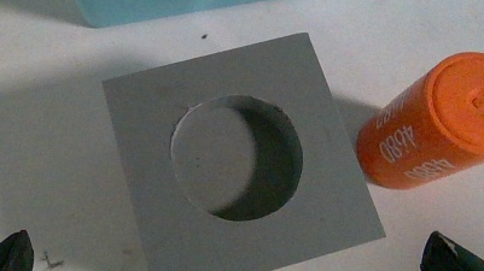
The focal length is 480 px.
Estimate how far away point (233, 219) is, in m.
0.188
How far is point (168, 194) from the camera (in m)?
0.181
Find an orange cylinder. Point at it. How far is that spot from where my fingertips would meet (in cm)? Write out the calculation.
Where the fingertips would meet: at (215, 237), depth ≈ 10.2 cm
Orange cylinder: at (467, 113), depth ≈ 19.3 cm
Forward = object depth − fingertip depth = 19.3 − 10.2 = 9.1 cm
Right of the fingertips ≈ 11.0 cm
Down from the fingertips ≈ -3.0 cm
Distance = √(forward² + right² + down²) = √(9.1² + 11.0² + (-3.0)²) = 14.6 cm
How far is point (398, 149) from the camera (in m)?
0.223
